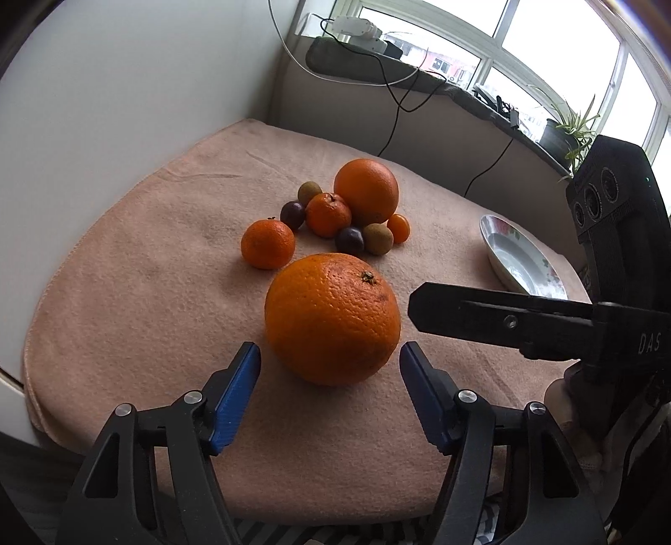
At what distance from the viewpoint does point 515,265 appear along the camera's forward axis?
1.002 feet

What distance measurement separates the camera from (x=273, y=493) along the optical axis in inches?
3.51

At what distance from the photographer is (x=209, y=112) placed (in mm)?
259

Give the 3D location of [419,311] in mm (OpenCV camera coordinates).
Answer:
(32, 12, 88)

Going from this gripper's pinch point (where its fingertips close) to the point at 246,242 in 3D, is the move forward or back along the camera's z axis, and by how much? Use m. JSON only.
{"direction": "forward", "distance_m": 0.030}

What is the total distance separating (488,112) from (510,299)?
58.3cm

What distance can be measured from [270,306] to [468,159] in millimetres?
580

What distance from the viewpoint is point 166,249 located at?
0.160 meters

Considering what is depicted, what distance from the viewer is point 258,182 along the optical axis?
0.828 feet

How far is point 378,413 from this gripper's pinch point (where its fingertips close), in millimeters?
50

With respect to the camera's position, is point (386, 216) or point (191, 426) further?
point (386, 216)

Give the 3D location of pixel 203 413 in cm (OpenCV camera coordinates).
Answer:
(-4.1, 4.4, 6.9)

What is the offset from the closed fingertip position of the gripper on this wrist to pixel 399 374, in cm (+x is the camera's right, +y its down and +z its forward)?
(4.3, 2.5, 2.0)

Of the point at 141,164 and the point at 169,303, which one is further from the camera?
the point at 141,164

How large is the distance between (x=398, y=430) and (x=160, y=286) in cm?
17.0

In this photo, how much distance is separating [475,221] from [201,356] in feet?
1.321

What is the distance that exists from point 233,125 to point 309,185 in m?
0.228

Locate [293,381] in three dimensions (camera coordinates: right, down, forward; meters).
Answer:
(-0.020, 0.055, 0.132)

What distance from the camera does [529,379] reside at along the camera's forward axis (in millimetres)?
176

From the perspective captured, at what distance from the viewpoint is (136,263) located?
0.143 metres

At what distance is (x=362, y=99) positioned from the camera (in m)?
0.436

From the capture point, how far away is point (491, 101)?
0.563 meters

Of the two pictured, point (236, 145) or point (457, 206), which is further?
point (457, 206)

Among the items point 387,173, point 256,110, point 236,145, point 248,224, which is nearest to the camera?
point 248,224

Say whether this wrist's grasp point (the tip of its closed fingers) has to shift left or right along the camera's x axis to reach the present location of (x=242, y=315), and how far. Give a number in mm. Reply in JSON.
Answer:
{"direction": "left", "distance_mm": 53}

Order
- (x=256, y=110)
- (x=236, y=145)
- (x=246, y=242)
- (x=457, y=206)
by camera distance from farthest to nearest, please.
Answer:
1. (x=256, y=110)
2. (x=457, y=206)
3. (x=236, y=145)
4. (x=246, y=242)

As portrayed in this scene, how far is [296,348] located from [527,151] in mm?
688
